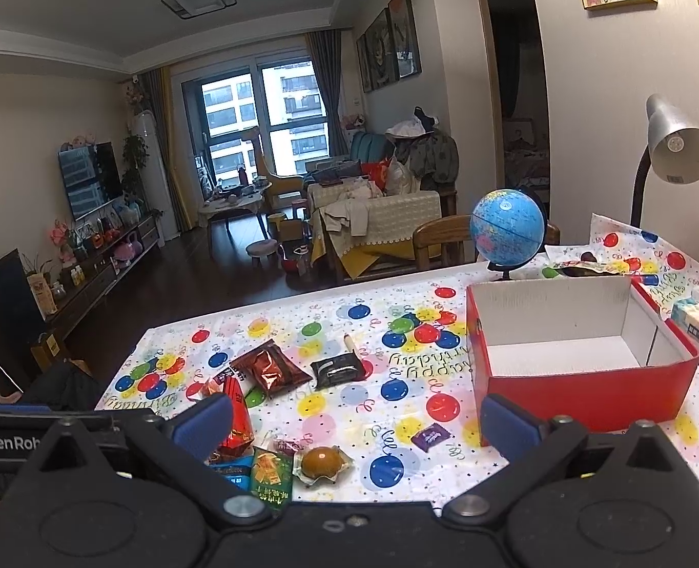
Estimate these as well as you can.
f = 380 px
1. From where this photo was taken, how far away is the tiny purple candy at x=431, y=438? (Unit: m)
~0.421 meters
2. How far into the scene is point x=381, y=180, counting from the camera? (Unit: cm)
~252.0 centimeters
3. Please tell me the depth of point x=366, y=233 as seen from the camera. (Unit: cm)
~221.4 centimeters
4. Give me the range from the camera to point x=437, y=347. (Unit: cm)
~59.2 centimeters
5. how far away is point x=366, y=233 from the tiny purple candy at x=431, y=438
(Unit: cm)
~185.5 centimeters
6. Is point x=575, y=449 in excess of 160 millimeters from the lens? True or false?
false
